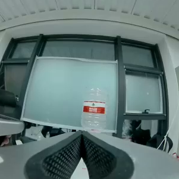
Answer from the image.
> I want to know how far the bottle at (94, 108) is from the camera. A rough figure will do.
0.7 metres.
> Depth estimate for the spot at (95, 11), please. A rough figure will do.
1.3 metres.
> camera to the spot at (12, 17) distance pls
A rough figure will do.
1.3 metres.
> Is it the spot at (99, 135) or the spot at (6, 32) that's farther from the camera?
The spot at (6, 32).
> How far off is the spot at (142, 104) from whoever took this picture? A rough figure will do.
1.4 metres.
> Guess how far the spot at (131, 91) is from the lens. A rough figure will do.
1.4 metres.
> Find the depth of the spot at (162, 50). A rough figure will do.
1.5 metres.
